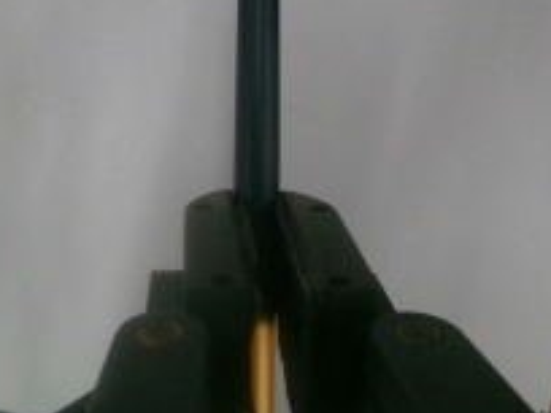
farther from viewpoint the point at 449,128 vs the point at 187,55	point at 449,128
the point at 495,265 camera distance (cm)	20.8
deeper object, the point at 4,179 vs the point at 492,214	point at 492,214
the point at 363,201 z distance from camera (cm)	19.3
viewer distance to the point at 198,79 (cm)	17.6
distance the point at 198,79 to the point at 492,214 (cm)	10.9
